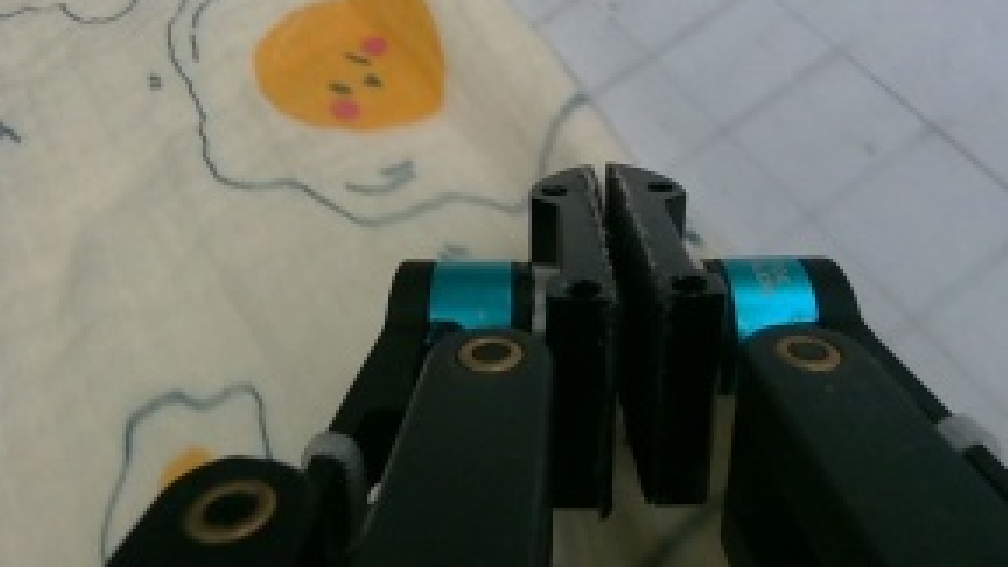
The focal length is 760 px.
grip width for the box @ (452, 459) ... not in the image
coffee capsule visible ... NO
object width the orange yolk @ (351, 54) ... 3 centimeters
